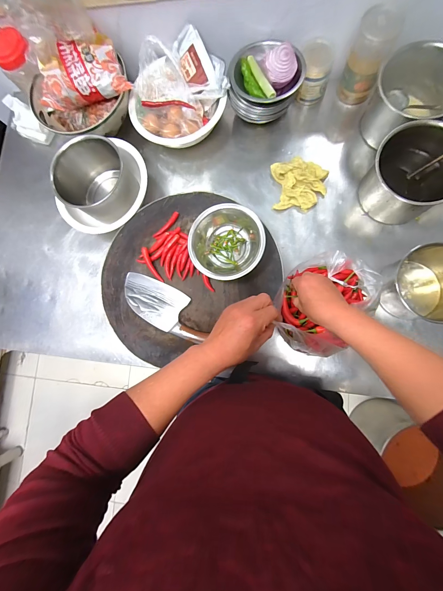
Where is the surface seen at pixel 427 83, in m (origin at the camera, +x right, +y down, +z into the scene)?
(0.492, -0.506, 0.603)

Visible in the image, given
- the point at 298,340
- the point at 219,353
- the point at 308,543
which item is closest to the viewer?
the point at 308,543

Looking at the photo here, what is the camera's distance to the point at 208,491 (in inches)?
8.76

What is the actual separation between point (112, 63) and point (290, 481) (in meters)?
0.849

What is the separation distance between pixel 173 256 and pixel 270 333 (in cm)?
28.9

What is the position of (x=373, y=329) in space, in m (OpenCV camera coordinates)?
(0.211, 0.047, 0.350)

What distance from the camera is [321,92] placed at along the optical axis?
64.1 cm

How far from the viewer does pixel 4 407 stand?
1403mm

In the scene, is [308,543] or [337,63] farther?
[337,63]

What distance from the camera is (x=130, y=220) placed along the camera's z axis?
609 mm

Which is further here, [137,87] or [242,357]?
[137,87]

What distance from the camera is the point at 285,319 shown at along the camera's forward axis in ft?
1.734

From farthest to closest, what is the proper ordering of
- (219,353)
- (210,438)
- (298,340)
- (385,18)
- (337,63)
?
1. (337,63)
2. (385,18)
3. (298,340)
4. (219,353)
5. (210,438)

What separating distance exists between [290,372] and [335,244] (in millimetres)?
327

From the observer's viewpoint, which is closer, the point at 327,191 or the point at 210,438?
the point at 210,438

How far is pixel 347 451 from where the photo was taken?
27.7 cm

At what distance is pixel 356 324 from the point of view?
1.187ft

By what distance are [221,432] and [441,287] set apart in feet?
1.961

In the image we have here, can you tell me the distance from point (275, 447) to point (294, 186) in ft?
1.936

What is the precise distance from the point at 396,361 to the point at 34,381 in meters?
1.761

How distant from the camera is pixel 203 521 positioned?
196 millimetres

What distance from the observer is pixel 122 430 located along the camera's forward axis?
11.69 inches

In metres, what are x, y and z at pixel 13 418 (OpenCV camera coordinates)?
(-1.180, 0.698, 1.430)
